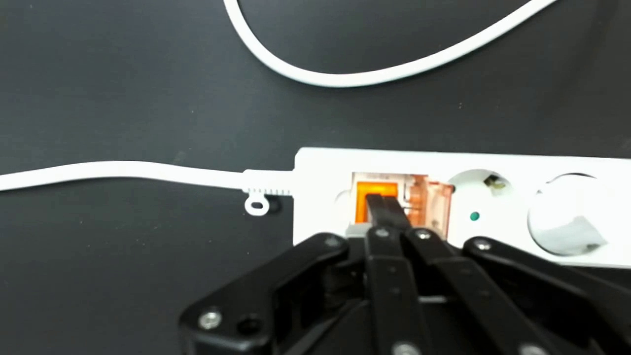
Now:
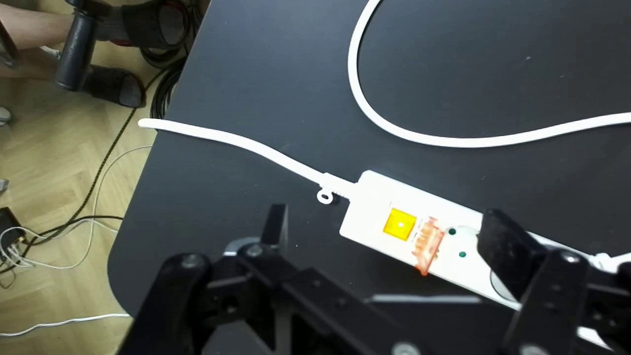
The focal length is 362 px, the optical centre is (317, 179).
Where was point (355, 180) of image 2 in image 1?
[290, 167]
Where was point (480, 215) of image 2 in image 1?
[477, 155]
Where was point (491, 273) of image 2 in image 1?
[528, 224]
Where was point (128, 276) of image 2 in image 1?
out of view
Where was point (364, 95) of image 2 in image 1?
[263, 44]
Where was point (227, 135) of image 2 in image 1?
[85, 166]
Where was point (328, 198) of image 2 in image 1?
[263, 206]
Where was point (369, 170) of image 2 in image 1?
[304, 147]
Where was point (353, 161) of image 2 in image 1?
[279, 143]
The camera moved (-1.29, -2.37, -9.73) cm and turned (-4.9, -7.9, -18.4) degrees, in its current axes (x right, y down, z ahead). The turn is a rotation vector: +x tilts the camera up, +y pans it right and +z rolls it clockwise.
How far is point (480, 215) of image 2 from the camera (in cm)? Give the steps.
Same point in image 1: (477, 155)
Lens distortion: small
With the camera's turn undone = (477, 155) rotated by (4.9, 7.9, 18.4) degrees = (545, 186)
Shift in x = 545 − 480 = 65 px
Pixels from centre = 545 − 317 = 228 px
Depth = (focal length × move right − pixels from centre × move ahead) / shift = (362 × (-1.29) − 228 × (-9.73)) / 65 = (-466.98 − (-2218.44)) / 65 = 1751.46 / 65 = 26.9 cm
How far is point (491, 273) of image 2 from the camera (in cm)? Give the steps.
Same point in image 1: (528, 224)
Lens distortion: small
With the camera's turn undone = (528, 224) rotated by (4.9, 7.9, 18.4) degrees = (573, 273)
Shift in x = 573 − 491 = 82 px
Pixels from centre = 573 − 317 = 256 px
Depth = (focal length × move right − pixels from centre × move ahead) / shift = (362 × (-1.29) − 256 × (-9.73)) / 82 = (-466.98 − (-2490.88)) / 82 = 2023.9 / 82 = 24.7 cm
